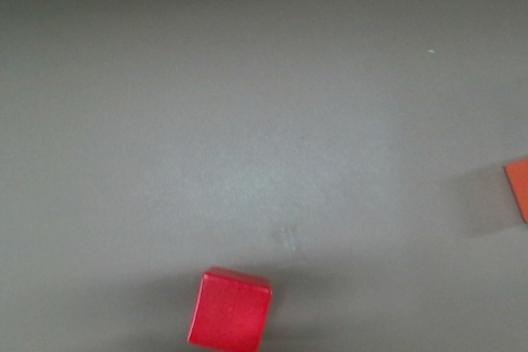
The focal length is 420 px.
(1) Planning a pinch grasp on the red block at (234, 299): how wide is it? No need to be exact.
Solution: I'd put it at 47 millimetres.
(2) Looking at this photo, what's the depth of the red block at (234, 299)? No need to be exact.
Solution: About 283 millimetres.
